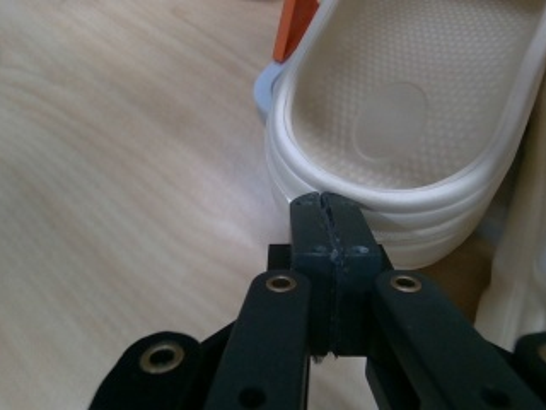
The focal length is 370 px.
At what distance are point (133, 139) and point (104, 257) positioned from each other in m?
0.070

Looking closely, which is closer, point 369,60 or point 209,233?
point 369,60

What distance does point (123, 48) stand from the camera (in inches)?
9.91

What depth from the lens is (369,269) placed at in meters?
0.079

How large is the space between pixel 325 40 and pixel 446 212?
83mm

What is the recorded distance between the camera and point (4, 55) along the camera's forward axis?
0.273 metres

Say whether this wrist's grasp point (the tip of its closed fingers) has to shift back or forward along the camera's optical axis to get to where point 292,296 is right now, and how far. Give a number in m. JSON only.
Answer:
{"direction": "back", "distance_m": 0.042}

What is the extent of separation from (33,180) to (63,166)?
18mm

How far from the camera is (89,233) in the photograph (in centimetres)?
18.5

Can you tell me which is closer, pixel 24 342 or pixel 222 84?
pixel 24 342

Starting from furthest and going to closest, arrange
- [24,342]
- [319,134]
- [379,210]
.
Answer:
1. [24,342]
2. [319,134]
3. [379,210]

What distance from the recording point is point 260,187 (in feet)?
0.590

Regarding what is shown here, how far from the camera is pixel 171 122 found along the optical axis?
21.1 centimetres

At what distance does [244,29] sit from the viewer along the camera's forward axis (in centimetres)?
23.8

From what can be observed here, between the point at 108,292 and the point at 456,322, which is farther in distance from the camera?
the point at 108,292

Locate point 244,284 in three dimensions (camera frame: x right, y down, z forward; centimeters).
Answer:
(-1.2, 3.4, 15.8)

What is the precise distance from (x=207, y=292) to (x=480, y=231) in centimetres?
11.7

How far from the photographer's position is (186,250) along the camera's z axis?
0.171 meters

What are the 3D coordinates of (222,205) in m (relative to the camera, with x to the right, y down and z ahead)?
(-0.024, 0.000, 0.179)

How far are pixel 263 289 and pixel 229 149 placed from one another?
0.132 metres

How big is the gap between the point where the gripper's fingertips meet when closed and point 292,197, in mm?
25

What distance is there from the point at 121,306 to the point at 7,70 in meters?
0.206

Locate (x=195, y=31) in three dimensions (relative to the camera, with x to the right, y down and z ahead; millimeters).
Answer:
(-51, -115, 247)

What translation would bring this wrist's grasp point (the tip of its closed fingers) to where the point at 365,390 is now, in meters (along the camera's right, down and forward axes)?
(0.019, 0.058, 0.018)

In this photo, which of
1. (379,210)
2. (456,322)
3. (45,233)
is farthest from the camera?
(45,233)

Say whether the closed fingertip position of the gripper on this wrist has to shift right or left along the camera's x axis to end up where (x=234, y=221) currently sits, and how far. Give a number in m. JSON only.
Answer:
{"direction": "left", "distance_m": 0.032}

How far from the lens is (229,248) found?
0.549 ft
